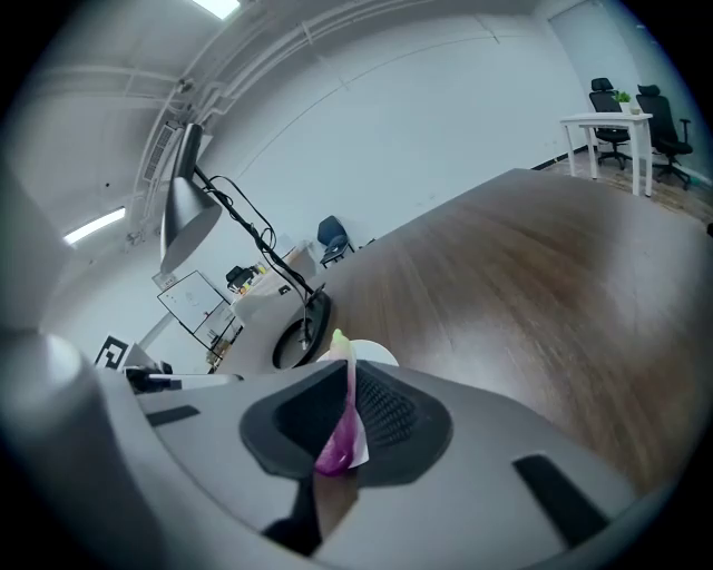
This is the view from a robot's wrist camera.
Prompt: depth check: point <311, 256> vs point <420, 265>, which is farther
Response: Point <311, 256>

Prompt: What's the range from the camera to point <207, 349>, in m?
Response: 2.66 m

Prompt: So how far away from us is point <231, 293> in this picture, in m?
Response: 3.24 m

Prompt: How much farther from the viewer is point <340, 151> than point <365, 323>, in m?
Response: 1.54 m

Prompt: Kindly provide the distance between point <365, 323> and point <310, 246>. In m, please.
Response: 2.41 m

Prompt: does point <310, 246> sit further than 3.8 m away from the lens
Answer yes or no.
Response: No

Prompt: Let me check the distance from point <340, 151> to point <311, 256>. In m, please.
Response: 1.52 m

